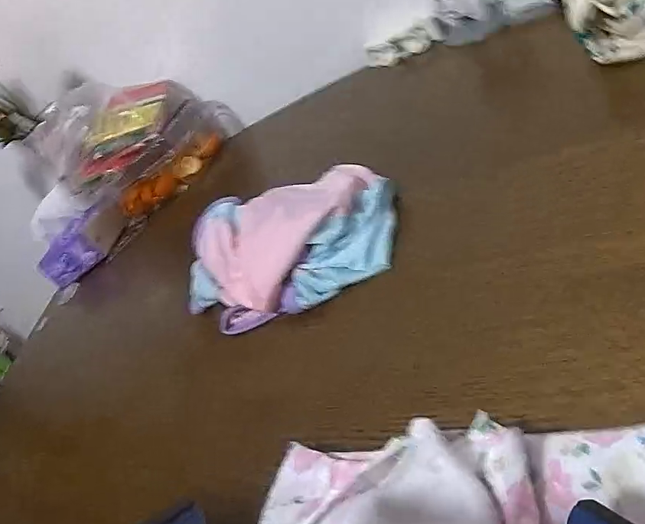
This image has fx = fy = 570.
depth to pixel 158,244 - 29.1 in.
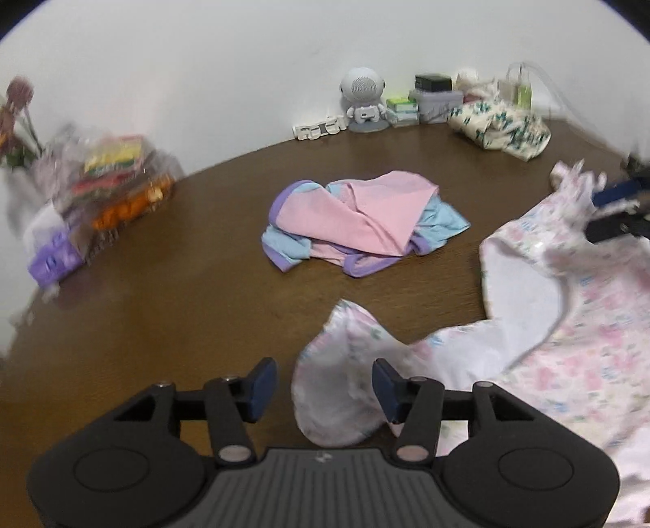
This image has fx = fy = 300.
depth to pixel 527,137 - 14.9 in.
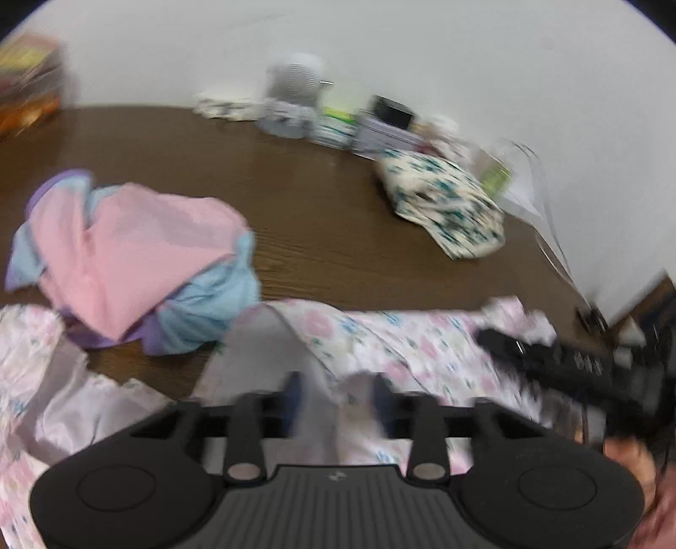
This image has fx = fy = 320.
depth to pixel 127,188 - 6.6 in.
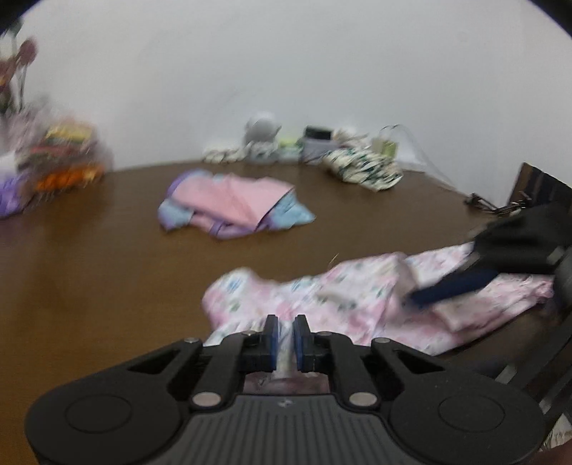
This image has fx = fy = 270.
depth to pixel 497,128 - 32.8 in.
